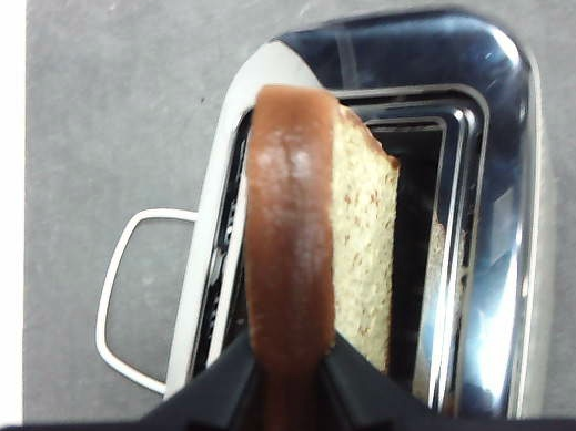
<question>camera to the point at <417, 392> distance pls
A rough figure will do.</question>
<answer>~7 inches</answer>
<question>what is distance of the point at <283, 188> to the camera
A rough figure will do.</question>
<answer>~4 inches</answer>
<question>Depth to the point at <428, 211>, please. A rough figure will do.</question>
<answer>~8 inches</answer>
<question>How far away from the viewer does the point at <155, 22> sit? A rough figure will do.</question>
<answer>~23 inches</answer>
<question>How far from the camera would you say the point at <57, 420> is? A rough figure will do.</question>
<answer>~21 inches</answer>
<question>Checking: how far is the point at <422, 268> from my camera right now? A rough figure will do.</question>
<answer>~8 inches</answer>
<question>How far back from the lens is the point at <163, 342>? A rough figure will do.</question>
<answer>~19 inches</answer>
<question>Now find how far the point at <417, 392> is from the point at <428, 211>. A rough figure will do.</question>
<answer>~3 inches</answer>
